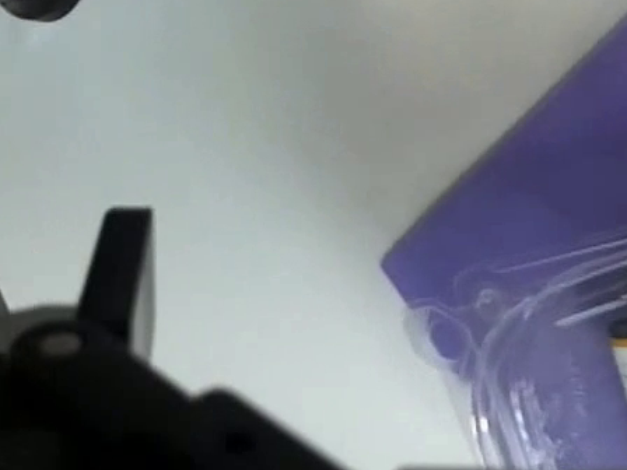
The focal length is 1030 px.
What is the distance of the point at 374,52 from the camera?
440mm

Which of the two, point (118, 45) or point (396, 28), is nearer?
point (396, 28)

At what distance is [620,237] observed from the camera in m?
0.379

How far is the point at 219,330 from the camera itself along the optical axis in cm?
57.1

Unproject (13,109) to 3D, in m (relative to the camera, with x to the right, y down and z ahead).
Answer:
(-0.203, -0.084, 0.678)

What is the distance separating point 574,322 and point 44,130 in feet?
1.367

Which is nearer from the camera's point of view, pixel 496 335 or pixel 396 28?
pixel 496 335

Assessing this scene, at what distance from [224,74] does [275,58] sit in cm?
4.1

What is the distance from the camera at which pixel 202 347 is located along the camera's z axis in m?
0.588

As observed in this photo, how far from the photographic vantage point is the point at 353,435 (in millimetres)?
513

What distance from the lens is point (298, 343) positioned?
0.526 metres

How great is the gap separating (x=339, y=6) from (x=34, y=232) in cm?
33.8

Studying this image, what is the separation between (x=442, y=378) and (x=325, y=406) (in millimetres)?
82

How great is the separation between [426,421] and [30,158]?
0.342 m

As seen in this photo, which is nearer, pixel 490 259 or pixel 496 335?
pixel 496 335

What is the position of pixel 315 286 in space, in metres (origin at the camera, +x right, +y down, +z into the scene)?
(0.000, 0.024, 0.505)

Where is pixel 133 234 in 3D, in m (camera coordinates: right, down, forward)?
(-0.026, 0.000, 0.145)

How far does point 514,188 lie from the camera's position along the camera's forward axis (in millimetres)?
406

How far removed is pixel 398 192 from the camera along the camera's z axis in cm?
45.2

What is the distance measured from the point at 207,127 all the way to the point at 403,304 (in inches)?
5.78

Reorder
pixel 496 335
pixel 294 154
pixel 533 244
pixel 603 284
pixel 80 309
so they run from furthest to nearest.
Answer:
pixel 294 154
pixel 533 244
pixel 496 335
pixel 603 284
pixel 80 309

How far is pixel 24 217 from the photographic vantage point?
2.308 ft

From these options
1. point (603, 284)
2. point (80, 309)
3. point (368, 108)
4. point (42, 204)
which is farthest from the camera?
point (42, 204)
